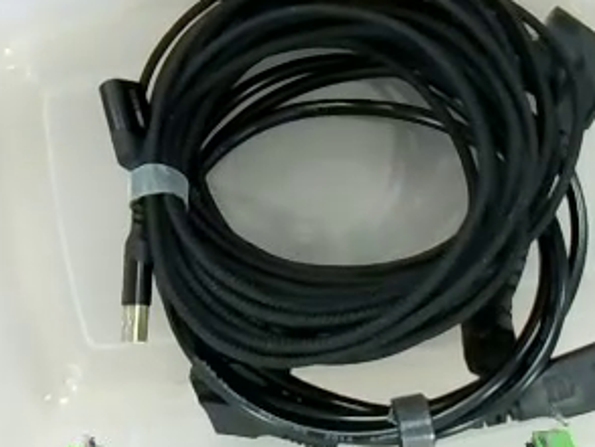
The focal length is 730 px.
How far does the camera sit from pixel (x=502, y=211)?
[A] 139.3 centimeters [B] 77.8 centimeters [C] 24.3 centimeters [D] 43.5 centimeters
C
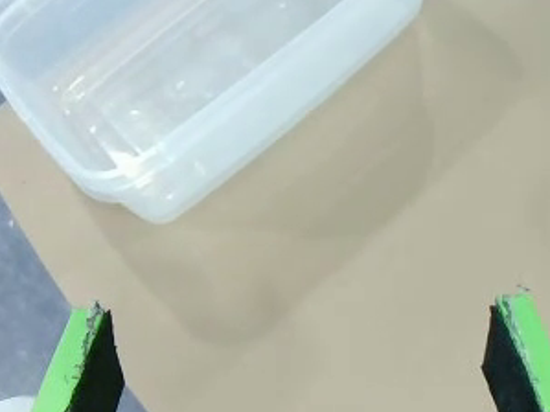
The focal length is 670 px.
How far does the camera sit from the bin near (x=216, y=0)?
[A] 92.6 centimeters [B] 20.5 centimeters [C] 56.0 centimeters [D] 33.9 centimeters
C
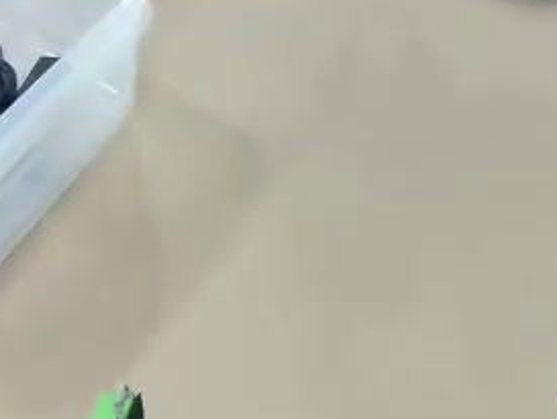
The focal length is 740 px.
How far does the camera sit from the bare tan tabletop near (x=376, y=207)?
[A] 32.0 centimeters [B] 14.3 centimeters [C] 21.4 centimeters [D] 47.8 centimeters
D
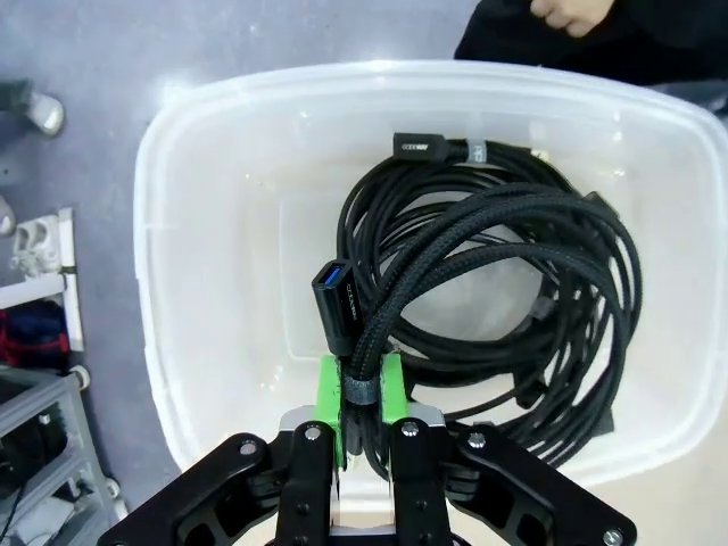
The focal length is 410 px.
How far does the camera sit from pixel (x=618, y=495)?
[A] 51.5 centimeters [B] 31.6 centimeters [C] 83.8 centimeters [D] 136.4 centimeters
B
